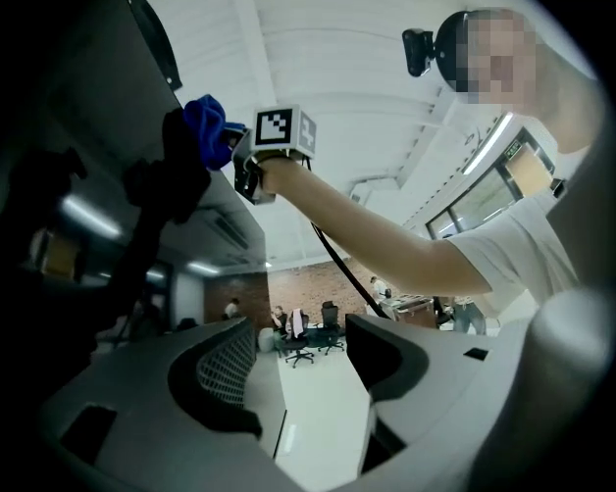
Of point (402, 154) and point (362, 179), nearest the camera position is point (402, 154).
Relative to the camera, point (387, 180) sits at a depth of 6.4 feet.
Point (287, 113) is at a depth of 0.5 feet.
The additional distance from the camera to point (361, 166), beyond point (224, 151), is 5.0 feet.
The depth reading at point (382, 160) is 5.4 feet.
